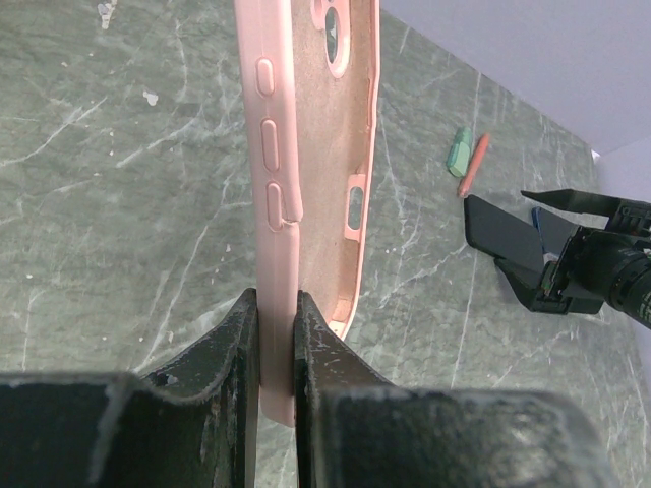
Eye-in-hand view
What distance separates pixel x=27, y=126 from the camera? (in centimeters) 28.3 centimetres.
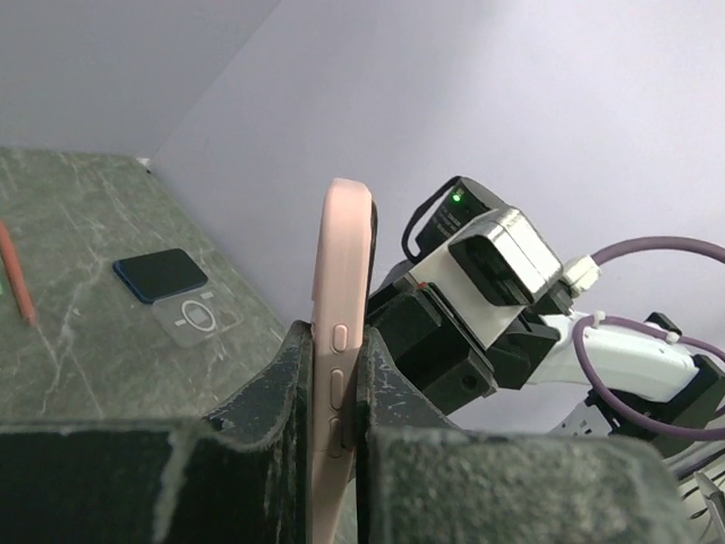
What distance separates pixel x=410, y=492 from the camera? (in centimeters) 3.2 centimetres.
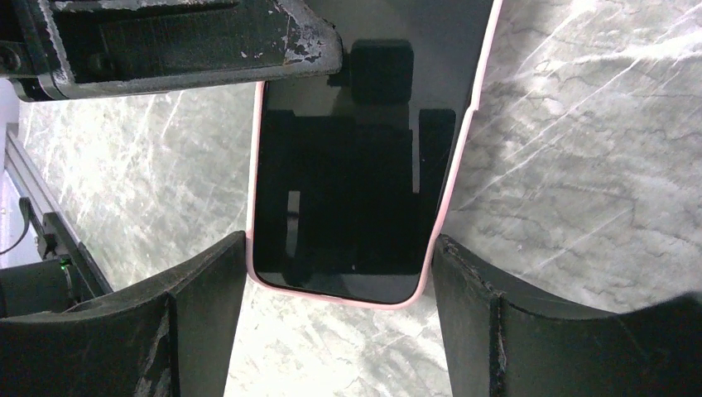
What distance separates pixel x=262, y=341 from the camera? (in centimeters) 9.3 centimetres.
